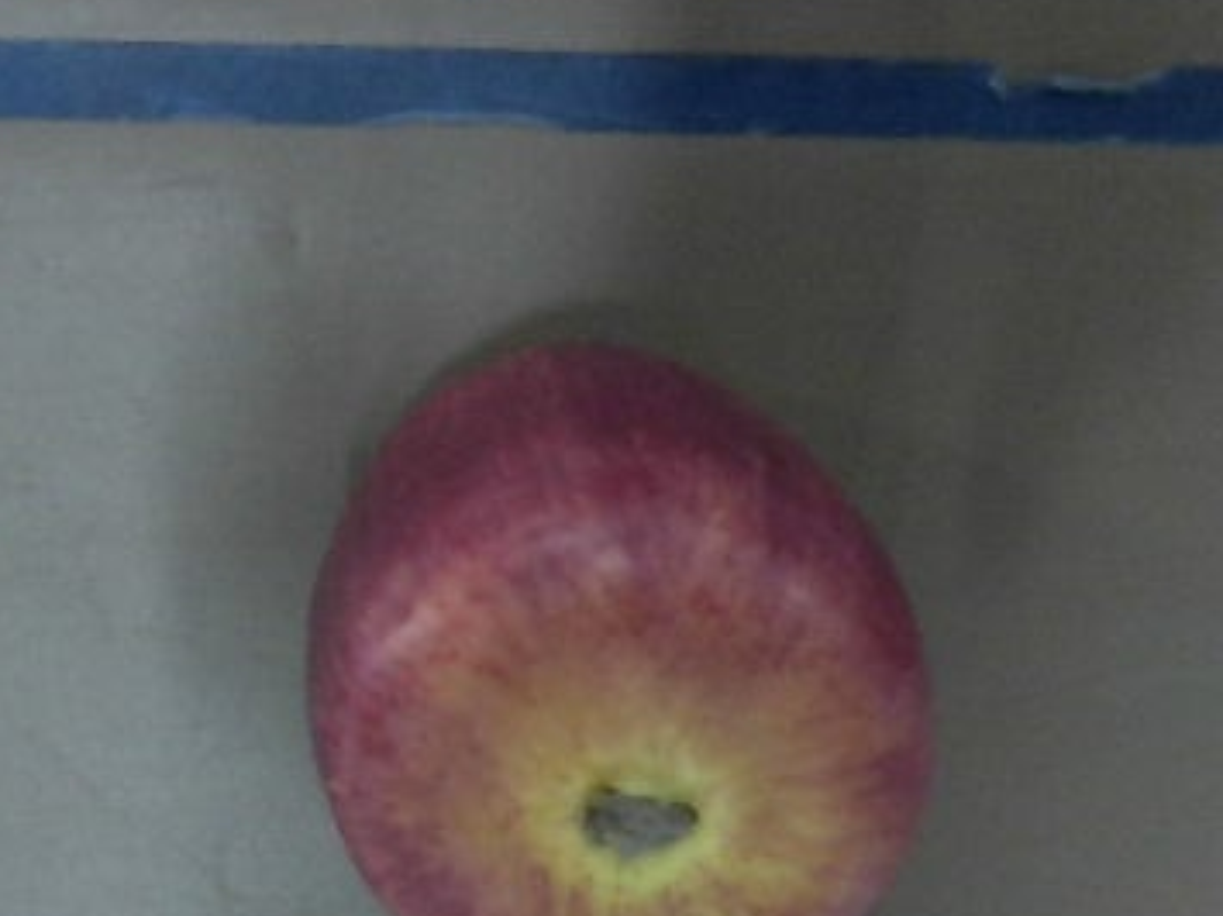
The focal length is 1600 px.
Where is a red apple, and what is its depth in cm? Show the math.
Location: (618, 680)
Opposite edges: (331, 545), (910, 835)
Size in pixels = √((910 − 331)² + (835 − 545)²) = 648 px
Real size ≈ 7.4 cm
Depth = focal length × real size ÷ size in pixels = 1600 × 7.4 ÷ 648 = 18.3 cm
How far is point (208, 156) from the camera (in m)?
0.210
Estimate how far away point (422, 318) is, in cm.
21.7
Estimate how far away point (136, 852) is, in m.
0.243
